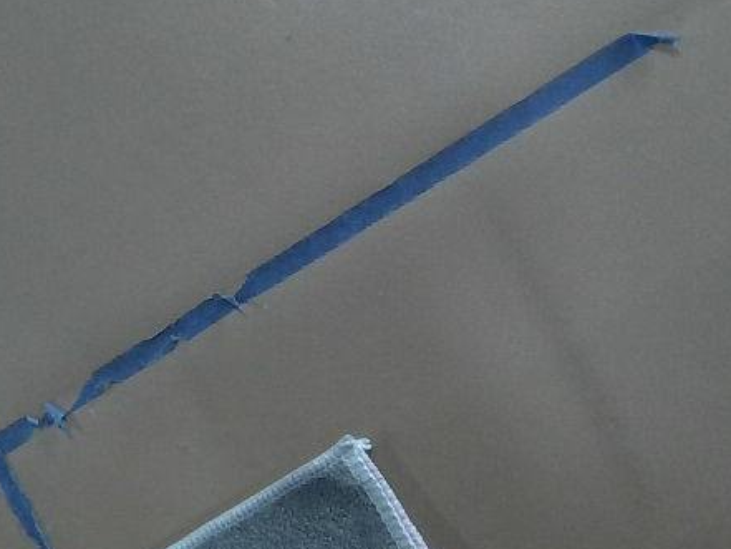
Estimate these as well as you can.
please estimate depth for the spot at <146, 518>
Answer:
31.6 cm
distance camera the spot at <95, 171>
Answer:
32.1 cm
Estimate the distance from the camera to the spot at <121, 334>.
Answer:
31.9 cm
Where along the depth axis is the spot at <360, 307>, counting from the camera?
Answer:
30.0 cm
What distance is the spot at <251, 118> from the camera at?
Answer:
30.8 cm
